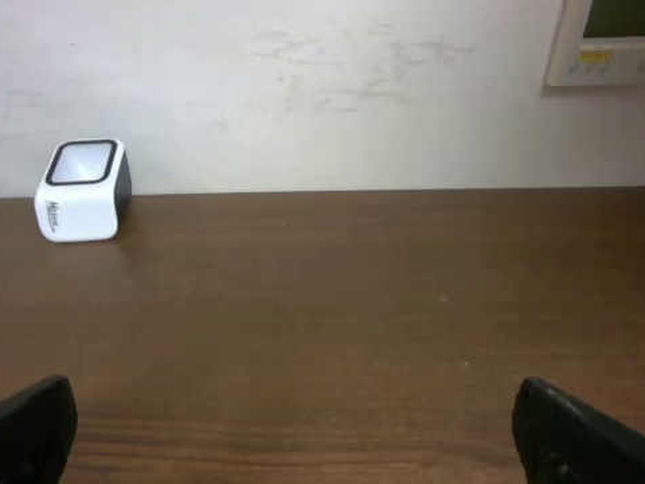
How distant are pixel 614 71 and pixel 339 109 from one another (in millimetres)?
342

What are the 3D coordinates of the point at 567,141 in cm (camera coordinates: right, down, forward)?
(33.1, -13.6, 61.5)

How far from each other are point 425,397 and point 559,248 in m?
0.285

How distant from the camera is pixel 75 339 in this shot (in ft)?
1.157

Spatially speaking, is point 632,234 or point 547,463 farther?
point 632,234

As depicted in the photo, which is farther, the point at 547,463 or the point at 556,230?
the point at 556,230

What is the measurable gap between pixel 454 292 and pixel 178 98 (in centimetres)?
41.3

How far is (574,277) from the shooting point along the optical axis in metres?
0.446

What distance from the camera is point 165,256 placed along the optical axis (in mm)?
470

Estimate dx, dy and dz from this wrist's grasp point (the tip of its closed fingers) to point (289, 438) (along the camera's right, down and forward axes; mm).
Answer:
(-14, 91, 183)

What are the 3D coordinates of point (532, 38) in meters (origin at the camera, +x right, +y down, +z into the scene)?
(0.254, -0.247, 0.545)

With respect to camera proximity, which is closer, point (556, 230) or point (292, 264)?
point (292, 264)

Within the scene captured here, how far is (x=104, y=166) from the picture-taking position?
1.655 feet

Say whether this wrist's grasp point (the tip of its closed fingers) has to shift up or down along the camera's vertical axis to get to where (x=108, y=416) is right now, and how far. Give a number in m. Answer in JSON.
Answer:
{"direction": "down", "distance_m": 0.085}

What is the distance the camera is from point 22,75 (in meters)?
0.527

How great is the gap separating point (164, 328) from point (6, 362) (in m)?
0.125

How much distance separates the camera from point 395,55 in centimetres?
54.5

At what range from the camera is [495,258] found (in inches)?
18.76

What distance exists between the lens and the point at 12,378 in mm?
313

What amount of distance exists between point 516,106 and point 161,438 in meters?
0.562

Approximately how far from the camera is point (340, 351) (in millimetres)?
347

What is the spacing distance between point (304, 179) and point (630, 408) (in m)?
0.440

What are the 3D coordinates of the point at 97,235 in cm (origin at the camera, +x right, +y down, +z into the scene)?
(-26.5, -0.7, 49.3)

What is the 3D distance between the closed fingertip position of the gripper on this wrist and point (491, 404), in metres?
0.258

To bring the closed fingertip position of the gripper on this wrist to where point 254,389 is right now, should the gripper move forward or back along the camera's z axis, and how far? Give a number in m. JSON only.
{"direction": "forward", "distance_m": 0.217}

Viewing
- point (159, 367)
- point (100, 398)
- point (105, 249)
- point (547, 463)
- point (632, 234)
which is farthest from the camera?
point (632, 234)

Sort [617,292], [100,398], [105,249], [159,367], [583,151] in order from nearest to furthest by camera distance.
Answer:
[100,398], [159,367], [617,292], [105,249], [583,151]
